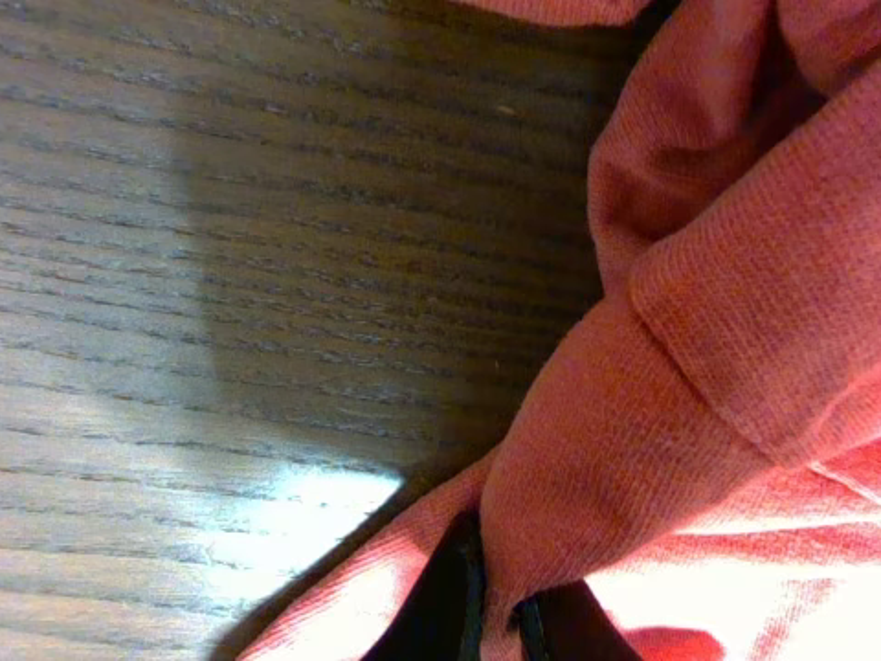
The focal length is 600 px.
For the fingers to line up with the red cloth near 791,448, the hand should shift 42 mm right.
